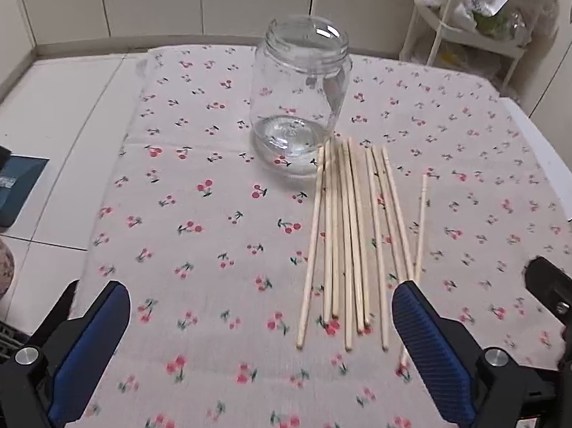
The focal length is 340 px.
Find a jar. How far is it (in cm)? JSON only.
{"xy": [303, 61], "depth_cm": 24.2}
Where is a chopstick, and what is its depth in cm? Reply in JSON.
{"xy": [318, 181], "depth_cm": 30.8}
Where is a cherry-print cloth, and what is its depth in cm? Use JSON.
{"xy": [207, 416], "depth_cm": 18.3}
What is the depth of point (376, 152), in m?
0.34
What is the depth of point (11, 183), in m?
0.73
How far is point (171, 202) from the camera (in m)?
0.28
